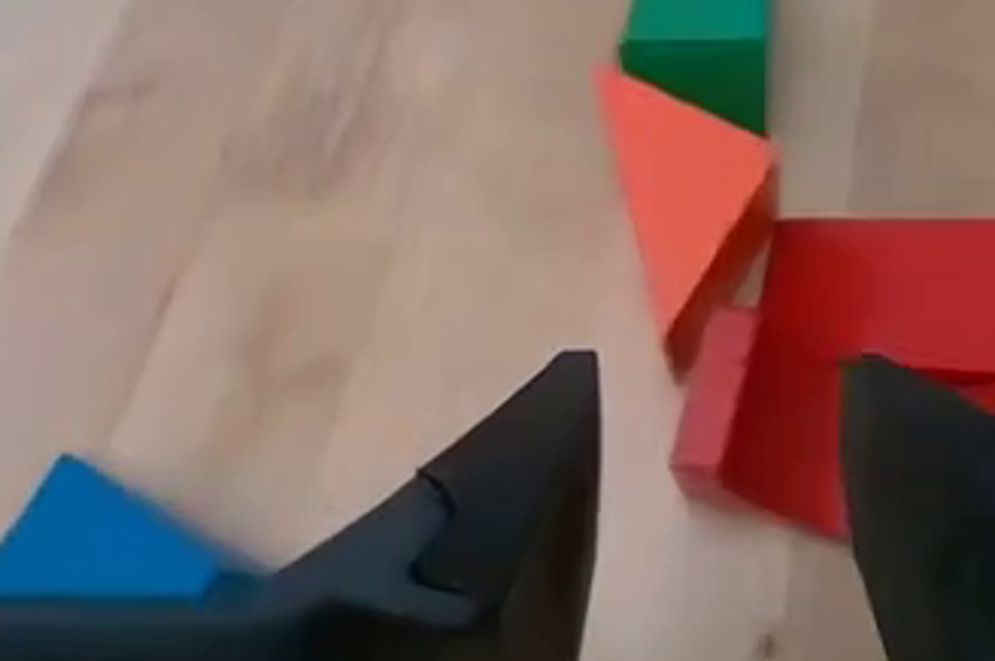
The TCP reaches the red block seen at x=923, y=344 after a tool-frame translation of 42 millimetres right, 21 millimetres down and 61 millimetres forward.
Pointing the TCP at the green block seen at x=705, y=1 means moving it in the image up.
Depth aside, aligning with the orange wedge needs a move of 0 millimetres left and 5 millimetres up.
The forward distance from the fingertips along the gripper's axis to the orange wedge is 73 millimetres.
